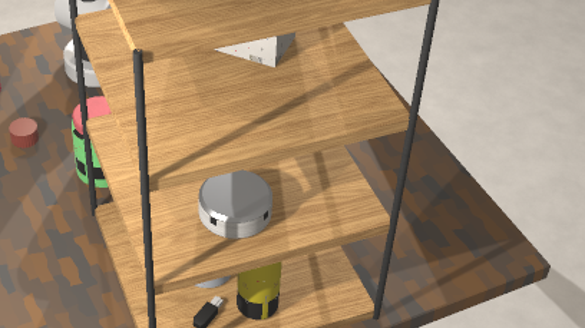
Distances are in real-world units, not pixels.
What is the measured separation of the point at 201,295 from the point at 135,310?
8.6 centimetres

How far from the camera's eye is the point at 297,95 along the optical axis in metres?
1.121

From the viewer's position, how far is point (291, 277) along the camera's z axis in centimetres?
136.1

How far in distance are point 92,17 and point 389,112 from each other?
1.202 feet

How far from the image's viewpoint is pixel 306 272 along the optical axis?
1.368 m

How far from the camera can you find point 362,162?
1.546 m

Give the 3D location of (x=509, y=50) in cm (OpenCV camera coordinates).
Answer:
(58.7, -30.7, 284.7)

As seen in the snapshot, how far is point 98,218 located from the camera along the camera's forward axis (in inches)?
55.71

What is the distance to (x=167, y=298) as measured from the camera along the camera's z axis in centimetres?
132.3

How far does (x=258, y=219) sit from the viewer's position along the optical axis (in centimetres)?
117.3

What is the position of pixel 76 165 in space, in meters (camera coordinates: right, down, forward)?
(-0.308, 0.002, 1.470)

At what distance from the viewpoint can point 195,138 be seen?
1.063 metres
